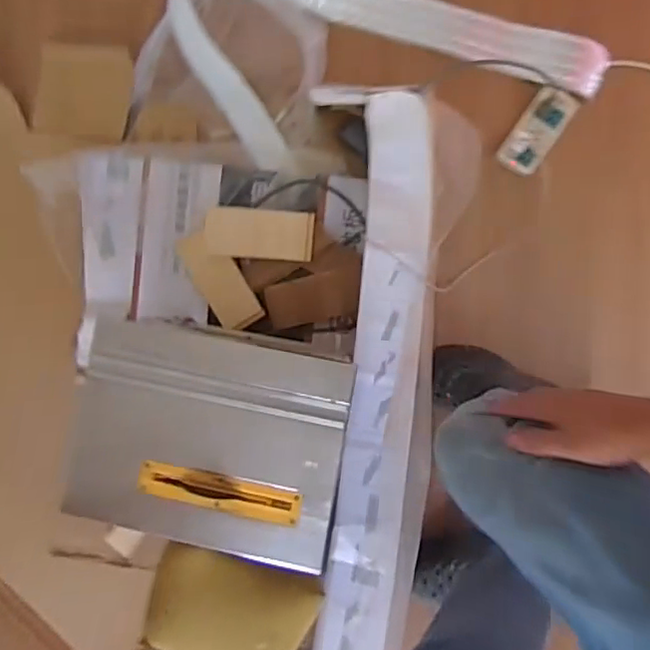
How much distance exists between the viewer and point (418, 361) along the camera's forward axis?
980 mm

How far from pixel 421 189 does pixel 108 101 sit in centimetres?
68.6

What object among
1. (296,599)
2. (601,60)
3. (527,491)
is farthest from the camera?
(601,60)

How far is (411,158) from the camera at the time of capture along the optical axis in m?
0.949

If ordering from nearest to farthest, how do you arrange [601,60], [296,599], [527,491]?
[527,491] → [296,599] → [601,60]

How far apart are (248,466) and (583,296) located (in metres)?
0.660

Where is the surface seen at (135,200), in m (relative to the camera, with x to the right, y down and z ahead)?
(-0.370, -0.245, 1.101)

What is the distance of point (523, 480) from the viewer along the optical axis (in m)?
0.563

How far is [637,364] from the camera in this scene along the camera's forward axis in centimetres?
107.3

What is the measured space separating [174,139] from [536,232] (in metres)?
0.703

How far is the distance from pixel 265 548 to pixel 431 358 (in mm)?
382

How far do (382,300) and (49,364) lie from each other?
745 millimetres

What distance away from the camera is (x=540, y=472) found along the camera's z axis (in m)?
0.551

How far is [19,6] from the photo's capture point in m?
1.147

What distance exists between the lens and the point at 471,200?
0.975m

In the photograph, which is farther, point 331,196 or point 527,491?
point 331,196

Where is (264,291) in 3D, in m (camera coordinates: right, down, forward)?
(-0.115, -0.068, 1.090)

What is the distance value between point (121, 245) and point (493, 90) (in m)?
0.742

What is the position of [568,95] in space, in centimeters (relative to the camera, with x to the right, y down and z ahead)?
(44.3, -42.4, 104.7)

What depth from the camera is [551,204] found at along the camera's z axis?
1072 mm

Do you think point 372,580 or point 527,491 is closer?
point 527,491

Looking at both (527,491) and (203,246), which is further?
(203,246)

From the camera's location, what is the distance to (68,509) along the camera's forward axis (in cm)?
88.9
